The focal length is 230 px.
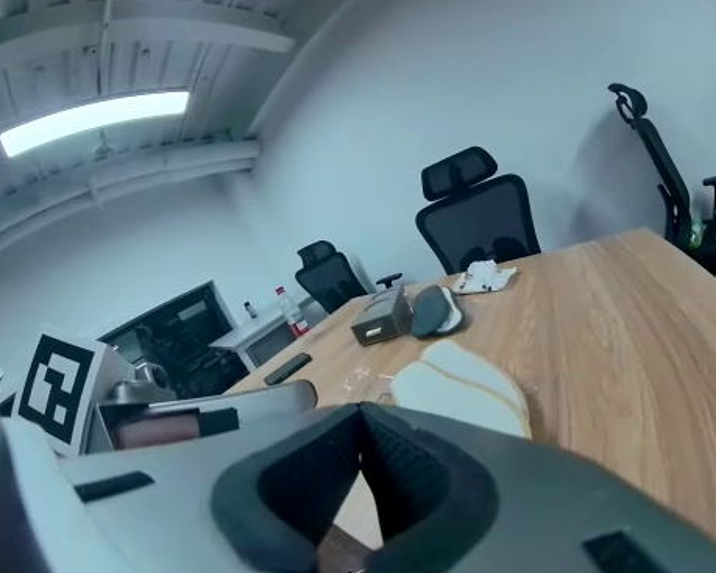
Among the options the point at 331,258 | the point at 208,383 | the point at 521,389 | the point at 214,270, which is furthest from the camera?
the point at 214,270

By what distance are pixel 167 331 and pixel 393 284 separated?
2427mm

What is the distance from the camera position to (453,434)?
7.2cm

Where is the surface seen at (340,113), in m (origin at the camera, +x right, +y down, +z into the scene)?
(-0.135, -1.371, 1.631)

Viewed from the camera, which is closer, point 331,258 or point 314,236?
point 331,258

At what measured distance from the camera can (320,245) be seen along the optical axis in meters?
1.914

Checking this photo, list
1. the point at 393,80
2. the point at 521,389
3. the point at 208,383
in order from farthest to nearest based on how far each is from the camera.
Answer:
the point at 208,383 → the point at 393,80 → the point at 521,389

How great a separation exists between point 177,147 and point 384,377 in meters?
2.765

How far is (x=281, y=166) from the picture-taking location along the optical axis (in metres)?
2.231

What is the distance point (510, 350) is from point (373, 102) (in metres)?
1.815

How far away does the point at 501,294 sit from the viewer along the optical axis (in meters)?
0.525

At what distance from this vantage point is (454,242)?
104.1 centimetres

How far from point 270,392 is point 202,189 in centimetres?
330.9

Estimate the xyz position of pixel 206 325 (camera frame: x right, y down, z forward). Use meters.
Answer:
(-1.744, 0.442, 2.429)

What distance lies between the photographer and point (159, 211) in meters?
2.173

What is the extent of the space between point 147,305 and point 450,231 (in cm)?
283.0

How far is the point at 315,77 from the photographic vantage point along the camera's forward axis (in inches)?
62.67

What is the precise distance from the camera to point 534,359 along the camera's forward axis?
29.0 centimetres

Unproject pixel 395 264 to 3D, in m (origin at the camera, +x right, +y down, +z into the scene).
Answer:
(0.307, -0.180, 1.915)

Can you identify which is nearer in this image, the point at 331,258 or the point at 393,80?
the point at 393,80

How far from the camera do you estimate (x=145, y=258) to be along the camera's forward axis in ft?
6.656

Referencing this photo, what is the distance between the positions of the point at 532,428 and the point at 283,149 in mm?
2644

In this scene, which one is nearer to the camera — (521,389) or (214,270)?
(521,389)
